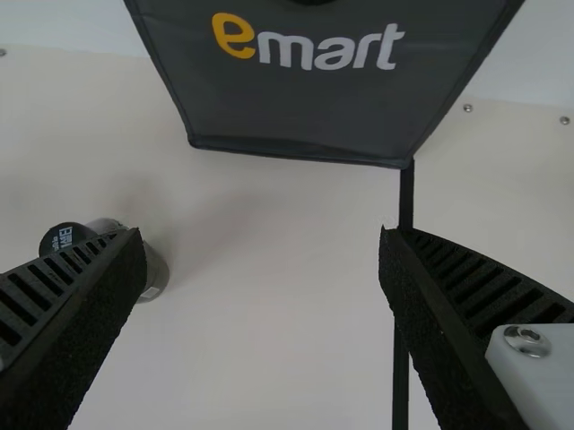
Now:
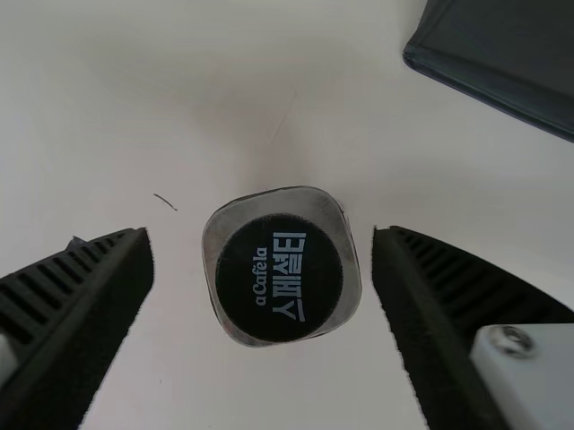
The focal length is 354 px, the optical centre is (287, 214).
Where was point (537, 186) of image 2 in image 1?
[287, 190]
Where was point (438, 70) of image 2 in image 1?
[208, 145]
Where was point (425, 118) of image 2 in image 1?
[211, 173]
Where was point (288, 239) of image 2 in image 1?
[65, 230]
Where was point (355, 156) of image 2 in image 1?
[174, 206]
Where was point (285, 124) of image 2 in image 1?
[129, 201]
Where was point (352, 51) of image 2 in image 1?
[160, 150]
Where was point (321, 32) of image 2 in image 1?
[140, 145]
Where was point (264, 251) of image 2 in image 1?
[56, 237]
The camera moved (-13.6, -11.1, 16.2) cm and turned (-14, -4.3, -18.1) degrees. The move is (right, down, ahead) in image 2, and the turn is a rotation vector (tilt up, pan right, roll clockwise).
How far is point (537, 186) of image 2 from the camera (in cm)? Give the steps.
Match in image 1: (287, 190)
Lens distortion: small
Without the rotation = (287, 190) rotated by (14, 4.3, 18.1) degrees = (336, 107)
Shift in x = 336 - 537 = -201 px
Pixels from centre = 336 - 287 = 49 px
Depth = (focal length * move right - pixels from centre * move ahead) / shift = (354 * (-13.6) - 49 * 16.2) / (-201) = (-4814.4 - 793.8) / (-201) = -5608.2 / (-201) = 27.9 cm
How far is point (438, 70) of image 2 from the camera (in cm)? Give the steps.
Match in image 1: (208, 145)
Lens distortion: small
Without the rotation = (208, 145) rotated by (14, 4.3, 18.1) degrees = (271, 32)
Shift in x = 271 - 438 = -167 px
Pixels from centre = 271 - 287 = -16 px
Depth = (focal length * move right - pixels from centre * move ahead) / shift = (354 * (-13.6) - (-16) * 16.2) / (-167) = (-4814.4 - (-259.2)) / (-167) = -4555.2 / (-167) = 27.3 cm
